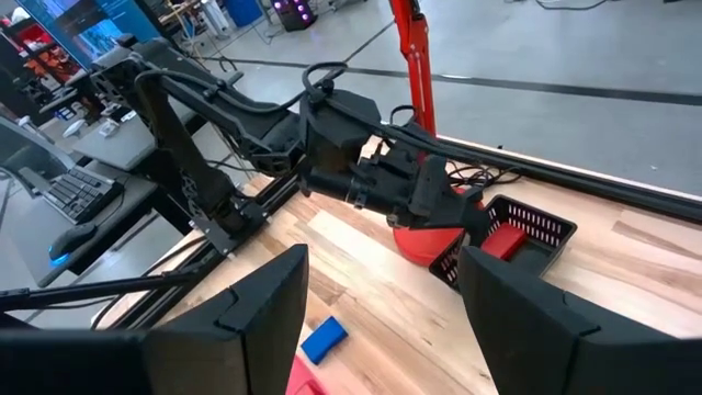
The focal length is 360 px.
**Question:** The gripper should point straight at the blue block at pixel <330, 334>. How far must it move in each in-plane direction? Reply in plain English.
**Answer:** Needs 42 mm left and 301 mm down to point at the blue block at pixel <330, 334>.

**Question:** Need the left-right offset of the red block at pixel <508, 237> wrt the fingertips. Reply in plain English.
**Answer:** Estimate: 206 mm right.

**Question:** which way to nudge the arm for the black basket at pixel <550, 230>, left or right
Reply in plain English.
**Answer:** The black basket? right.

